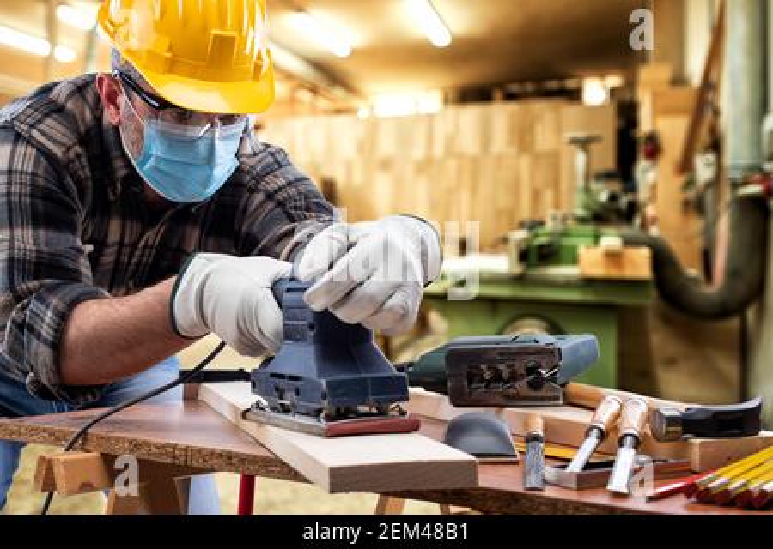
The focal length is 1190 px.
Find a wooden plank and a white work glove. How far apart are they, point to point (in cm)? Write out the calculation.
Wooden plank: at (351, 452), depth ≈ 130.4 cm
White work glove: at (371, 271), depth ≈ 143.7 cm
Offset in the image plane ≈ 19.9 cm
Depth offset = 143.7 - 130.4 = 13.3 cm
Total distance = sqrt(offset in the image plane^2 + depth offset^2) = sqrt(19.9^2 + 13.3^2) = 23.9 cm
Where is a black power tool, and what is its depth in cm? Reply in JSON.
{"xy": [504, 369], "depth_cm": 156.1}
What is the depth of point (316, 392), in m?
1.40
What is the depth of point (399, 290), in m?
1.46
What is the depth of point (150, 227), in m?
2.09
